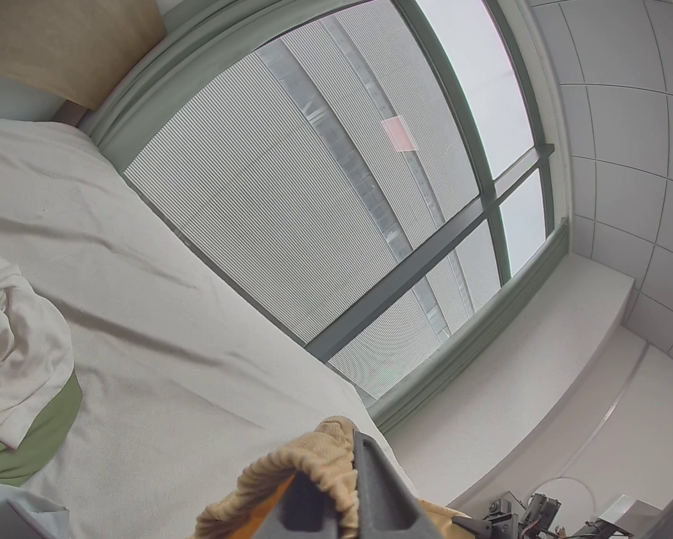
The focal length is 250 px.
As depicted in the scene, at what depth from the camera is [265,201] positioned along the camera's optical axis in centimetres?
110.4

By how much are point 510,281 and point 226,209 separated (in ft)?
7.165

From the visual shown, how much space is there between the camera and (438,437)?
158.5cm

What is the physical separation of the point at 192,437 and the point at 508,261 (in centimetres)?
243.8

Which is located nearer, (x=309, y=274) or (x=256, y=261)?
(x=256, y=261)

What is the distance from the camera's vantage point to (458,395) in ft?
5.787

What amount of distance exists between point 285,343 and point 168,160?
0.931 metres

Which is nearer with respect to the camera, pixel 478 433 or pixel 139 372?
pixel 139 372

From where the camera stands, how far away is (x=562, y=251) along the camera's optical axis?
2024 mm

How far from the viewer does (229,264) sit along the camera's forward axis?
3.651ft

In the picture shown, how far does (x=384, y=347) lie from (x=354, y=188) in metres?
1.025

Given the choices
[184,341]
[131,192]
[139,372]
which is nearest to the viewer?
[139,372]

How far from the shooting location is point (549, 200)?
1939 mm

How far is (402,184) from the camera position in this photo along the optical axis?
1368 mm

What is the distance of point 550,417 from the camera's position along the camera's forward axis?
1351 millimetres

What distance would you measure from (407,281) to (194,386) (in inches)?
49.99

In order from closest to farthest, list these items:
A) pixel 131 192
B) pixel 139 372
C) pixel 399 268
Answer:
pixel 139 372 → pixel 131 192 → pixel 399 268

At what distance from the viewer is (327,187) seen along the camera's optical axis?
120.7cm

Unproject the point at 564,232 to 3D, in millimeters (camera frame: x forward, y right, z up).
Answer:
(1938, 2296, 467)

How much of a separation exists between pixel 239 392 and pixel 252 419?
72 millimetres

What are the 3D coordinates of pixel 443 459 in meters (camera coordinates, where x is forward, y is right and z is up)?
(1.440, 0.830, -1.429)

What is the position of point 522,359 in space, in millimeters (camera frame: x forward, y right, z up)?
(1674, 1588, -709)

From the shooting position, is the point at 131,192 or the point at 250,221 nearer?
the point at 131,192
